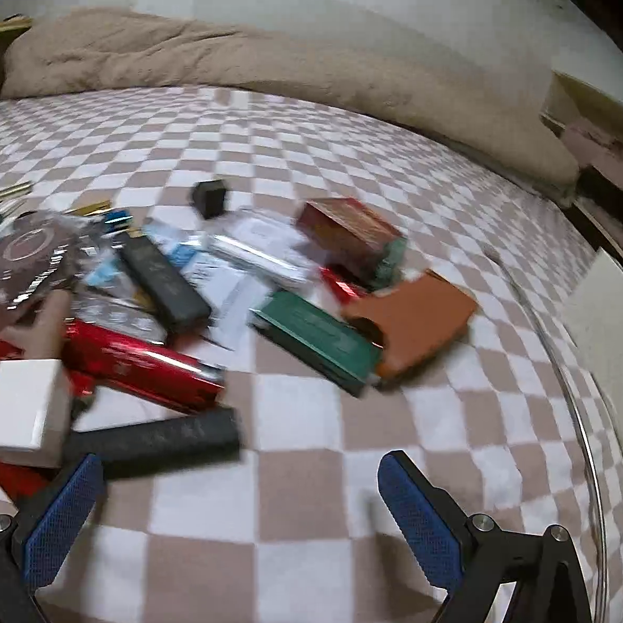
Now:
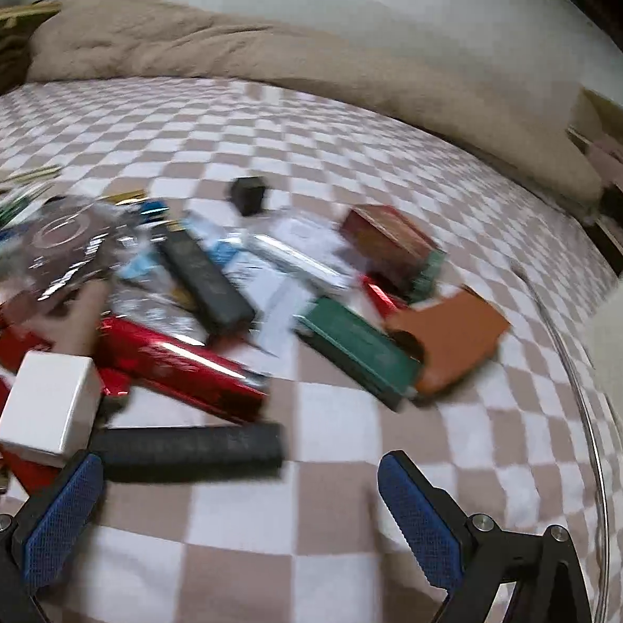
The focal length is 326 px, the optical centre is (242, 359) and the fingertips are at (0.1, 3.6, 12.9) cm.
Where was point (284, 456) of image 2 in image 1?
[241, 446]
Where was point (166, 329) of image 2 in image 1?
[128, 330]
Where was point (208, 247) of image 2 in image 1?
[168, 251]
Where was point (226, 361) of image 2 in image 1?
[184, 357]
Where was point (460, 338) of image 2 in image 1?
[424, 322]
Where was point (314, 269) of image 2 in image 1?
[272, 264]
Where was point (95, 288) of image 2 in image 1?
[59, 296]
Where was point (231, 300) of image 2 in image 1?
[188, 299]
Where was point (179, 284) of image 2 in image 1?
[140, 288]
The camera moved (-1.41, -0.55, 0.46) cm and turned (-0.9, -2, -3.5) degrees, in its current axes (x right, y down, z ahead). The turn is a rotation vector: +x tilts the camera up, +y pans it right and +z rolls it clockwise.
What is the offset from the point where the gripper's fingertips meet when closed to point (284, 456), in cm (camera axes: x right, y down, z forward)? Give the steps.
In image 1: (241, 446)
Lens distortion: small
Corrected for the turn = (241, 446) rotated by (0.9, 2, 3.5) degrees = (247, 441)
Parallax in x = 247 - 284 = -37 px
Pixels from centre = 247 - 242 = 5 px
Depth = (focal length * move right - pixels from centre * move ahead) / parallax = (326 * (-1.41) - 5 * 0.46) / (-37) = (-459.66 - 2.3) / (-37) = -461.96 / (-37) = 12.5 cm
Right of the camera: about 1.7 cm
Down from the camera: about 3.9 cm
From the fingertips = (right, down, depth) - fingertips = (1.7, 3.9, 12.5) - (0.1, 3.6, 12.9) = (1.6, 0.3, -0.4) cm
Between the fingers? yes
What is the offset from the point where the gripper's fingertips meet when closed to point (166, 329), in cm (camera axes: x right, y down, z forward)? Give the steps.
In image 1: (128, 330)
Lens distortion: too large to triangulate
Estimated depth: about 14.7 cm
Right of the camera = (x - centre x) * depth / focal length = (166 - 242) * 14.7 / 326 = -3.4 cm
Down from the camera = (y - centre y) * depth / focal length = (329 - 359) * 14.7 / 326 = -1.4 cm
From the fingertips = (right, down, depth) - fingertips = (-3.4, -1.4, 14.7) - (0.1, 3.6, 12.9) = (-3.5, -5.0, 1.8) cm
Between the fingers? no
